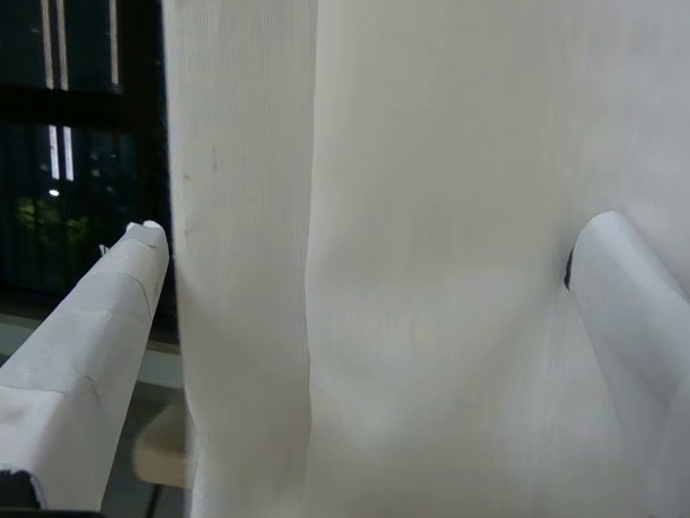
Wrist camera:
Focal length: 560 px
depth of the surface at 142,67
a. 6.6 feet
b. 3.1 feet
a
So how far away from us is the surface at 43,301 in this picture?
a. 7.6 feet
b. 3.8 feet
a
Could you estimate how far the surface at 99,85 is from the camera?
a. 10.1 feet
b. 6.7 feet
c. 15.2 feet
b
